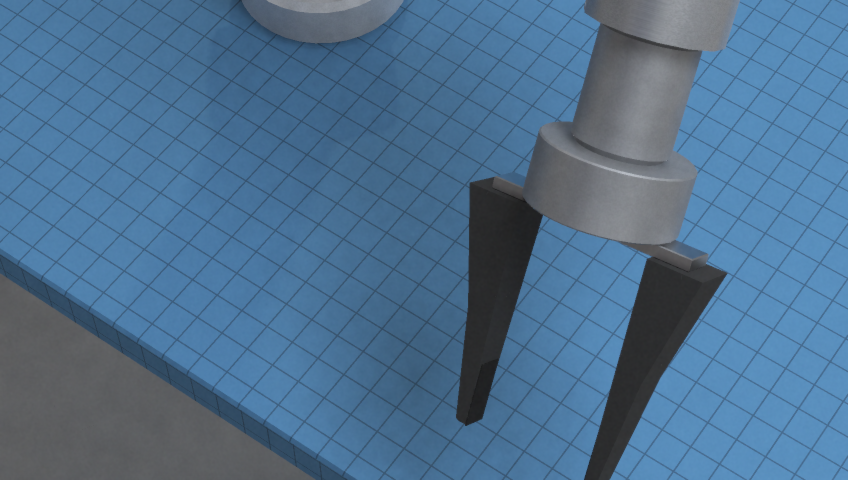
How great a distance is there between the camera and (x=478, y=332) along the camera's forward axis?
83.5 centimetres

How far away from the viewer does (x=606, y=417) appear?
80.7 cm

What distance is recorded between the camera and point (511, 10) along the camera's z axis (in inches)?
44.08

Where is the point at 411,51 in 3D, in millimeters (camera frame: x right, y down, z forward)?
(-7, -110, 1103)

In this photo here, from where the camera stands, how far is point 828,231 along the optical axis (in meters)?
1.031

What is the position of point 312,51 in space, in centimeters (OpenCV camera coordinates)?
(-6.5, -11.1, 110.3)

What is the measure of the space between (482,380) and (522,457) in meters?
0.123

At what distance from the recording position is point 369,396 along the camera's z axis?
0.976 meters

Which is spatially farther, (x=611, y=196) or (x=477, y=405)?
(x=477, y=405)

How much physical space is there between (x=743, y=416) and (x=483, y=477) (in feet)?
0.455

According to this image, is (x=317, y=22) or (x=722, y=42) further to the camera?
(x=317, y=22)

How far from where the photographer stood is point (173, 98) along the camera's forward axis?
1.085 m

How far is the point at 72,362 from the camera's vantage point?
6.747 feet

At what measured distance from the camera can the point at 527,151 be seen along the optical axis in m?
1.062

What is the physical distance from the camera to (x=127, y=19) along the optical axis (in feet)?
3.667

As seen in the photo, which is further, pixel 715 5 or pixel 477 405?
pixel 477 405

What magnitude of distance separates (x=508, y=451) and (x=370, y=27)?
0.284 meters

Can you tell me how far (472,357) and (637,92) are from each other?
150mm

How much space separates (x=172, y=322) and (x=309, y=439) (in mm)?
103

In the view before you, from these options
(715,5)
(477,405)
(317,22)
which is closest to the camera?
(715,5)

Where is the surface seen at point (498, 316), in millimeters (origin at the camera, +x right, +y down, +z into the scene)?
(33, 34, 835)

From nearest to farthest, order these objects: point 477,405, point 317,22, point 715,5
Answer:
point 715,5 → point 477,405 → point 317,22

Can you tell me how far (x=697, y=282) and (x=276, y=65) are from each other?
1.315 ft
